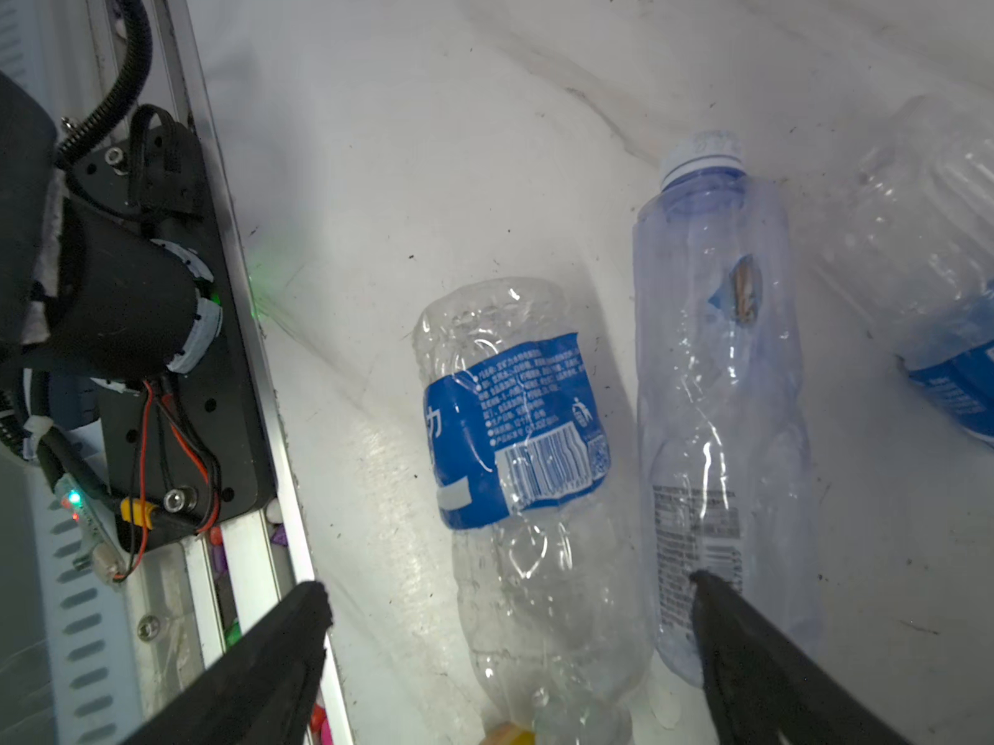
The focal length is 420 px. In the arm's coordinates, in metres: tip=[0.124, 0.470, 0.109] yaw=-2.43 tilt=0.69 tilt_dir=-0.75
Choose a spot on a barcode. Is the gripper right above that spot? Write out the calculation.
Barcode: at (545, 469)
Going straight down, the gripper lands at: (509, 561)
Offset right in the picture ≈ 0.012 m
Offset up in the picture ≈ 0.026 m
Picture right, in the arm's axes = (cos(yaw), sin(yaw)) = (cos(-2.43), sin(-2.43)) = (-0.757, -0.653)
Picture up, in the arm's axes = (-sin(yaw), cos(yaw)) = (0.653, -0.757)
Move = offset right * picture right + offset up * picture up = 0.012 * (-0.757, -0.653) + 0.026 * (0.653, -0.757) = (0.008, -0.028) m
New position = tip + move = (0.124, 0.470) + (0.008, -0.028) = (0.132, 0.442) m
Length of the move = sqrt(0.008^2 + (-0.028)^2) = 0.029 m
Lined up (within 0.02 m)? 0.029 >= 0.02, so no
